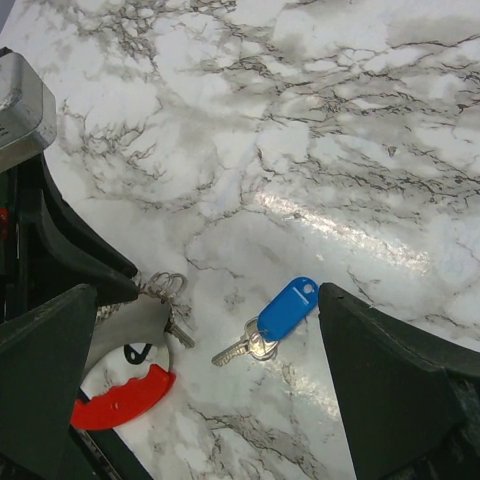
Width across the blue plastic tag, please. [cm] Round it. The width across the blue plastic tag works out to 2cm.
What's the depth to the red clip @ (112, 409) (cm)? Round it. Measured from the camera, the red clip @ (112, 409) is 31cm away.
Okay, and how long is the blue plastic tag (cm)? Round it. From one end to the other, the blue plastic tag is roughly 5cm.
